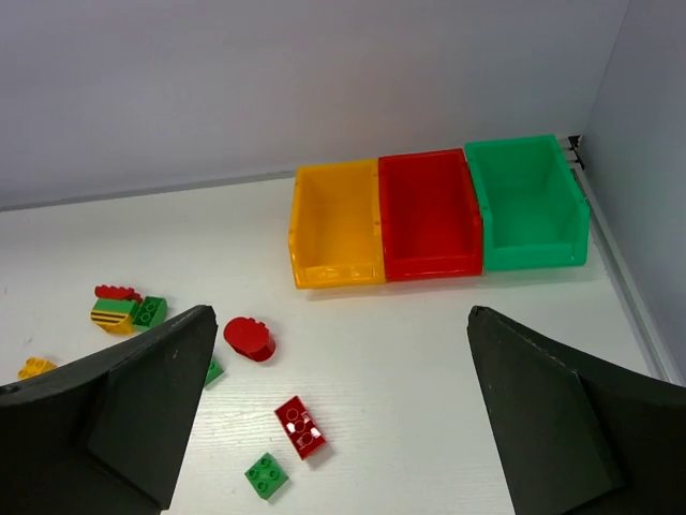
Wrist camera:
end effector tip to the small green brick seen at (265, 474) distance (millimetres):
365
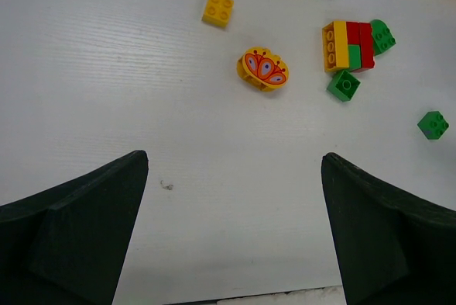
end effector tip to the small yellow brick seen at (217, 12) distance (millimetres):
269
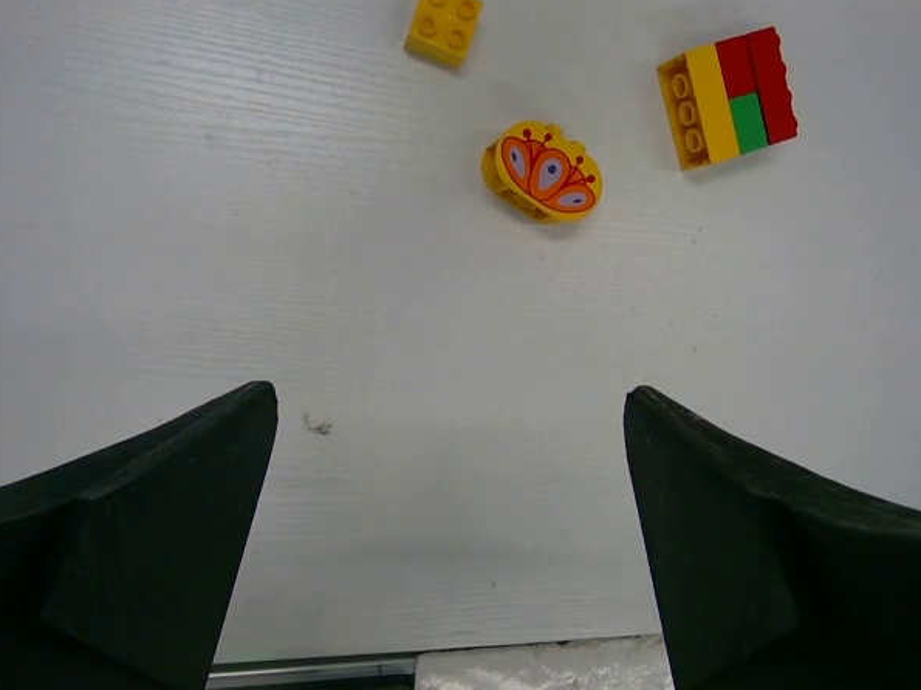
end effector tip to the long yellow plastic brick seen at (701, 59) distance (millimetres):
277
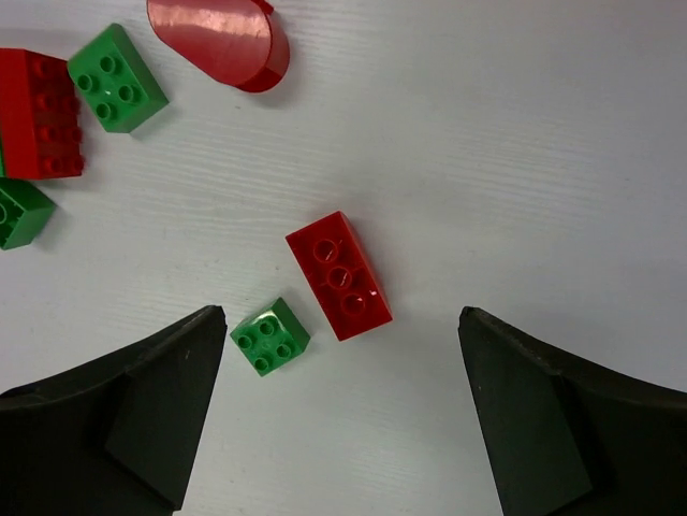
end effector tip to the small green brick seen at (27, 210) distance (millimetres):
199
